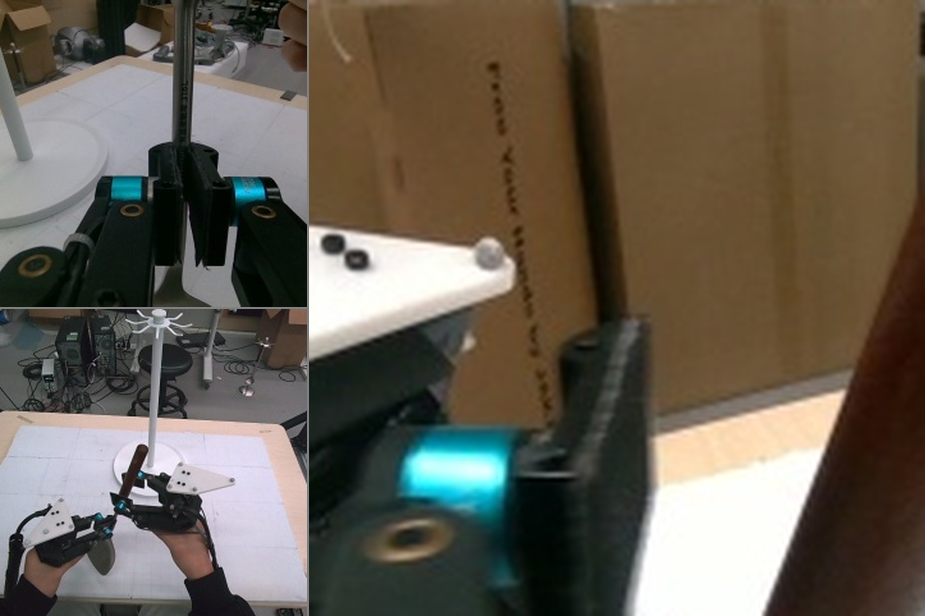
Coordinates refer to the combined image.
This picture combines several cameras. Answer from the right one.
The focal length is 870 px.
> Could you estimate how far the surface at <820, 22> is from the camera (cm)?
186
> Depth order question: does the brown cardboard box located at <744, 177> come after the surface at <747, 530> going away from the camera?
yes
> When you look at this photo, can you tell me which of the two, the surface at <549, 121> or the surface at <700, 367>, is positioned farther away from the camera that took it?
surface at <700, 367>
> Kindly provide the distance between the surface at <700, 367> and the brown cardboard box located at <744, 177>. In cm, please.
45
> So how far is the surface at <820, 22> from the surface at <355, 276> (cm)?
186
> What depth does the camera see the surface at <843, 260> at (cm)?
205
